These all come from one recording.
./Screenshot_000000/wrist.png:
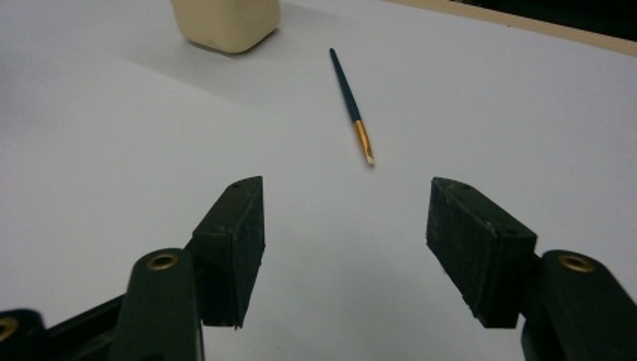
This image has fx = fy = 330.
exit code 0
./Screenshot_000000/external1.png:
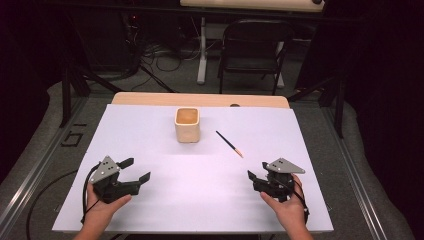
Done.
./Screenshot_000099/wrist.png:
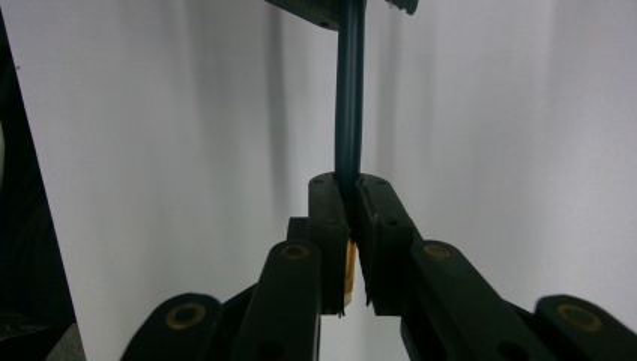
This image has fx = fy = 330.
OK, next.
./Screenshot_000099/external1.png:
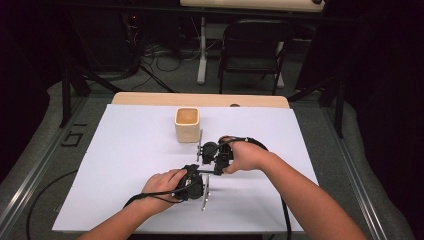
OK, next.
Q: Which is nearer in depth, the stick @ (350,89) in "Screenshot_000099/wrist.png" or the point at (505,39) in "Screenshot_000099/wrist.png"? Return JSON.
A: {"result": "stick @ (350,89) in \"Screenshot_000099/wrist.png\""}
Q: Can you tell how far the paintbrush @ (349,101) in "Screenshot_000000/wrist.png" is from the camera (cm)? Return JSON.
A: {"result_cm": 26.1}
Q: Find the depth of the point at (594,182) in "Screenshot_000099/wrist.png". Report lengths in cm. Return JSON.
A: {"result_cm": 16.2}
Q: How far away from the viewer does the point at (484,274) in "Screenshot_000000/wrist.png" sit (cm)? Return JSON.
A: {"result_cm": 7.4}
